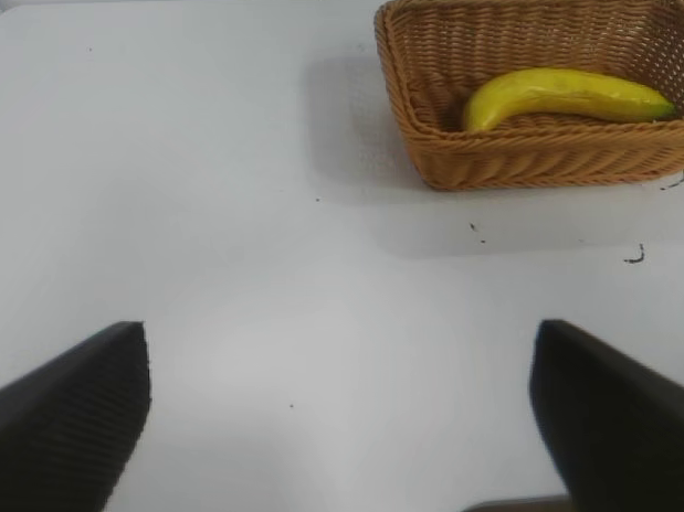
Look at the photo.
If you measured from the camera, would the point at (669,82) or the basket at (518,163) be closer? Use a full sentence. Between the point at (669,82) and the basket at (518,163), the one more in the foreground is the basket at (518,163).
The banana at (568,93) is how far from the camera in cm? Use a full sentence. The camera depth at the banana at (568,93) is 49.4 centimeters.
Is the point at (164,93) at a shallower depth than the point at (203,233)? Yes or no? No.
How far into the scene is the point at (38,255), counting from the camera in cm? Use a full sentence. The camera sees the point at (38,255) at a depth of 43.4 centimeters.
Can you tell me which is farther away, the point at (491,228) or the point at (390,381)? Use a full sentence. Comparing the point at (390,381) and the point at (491,228), the more distant object is the point at (491,228).
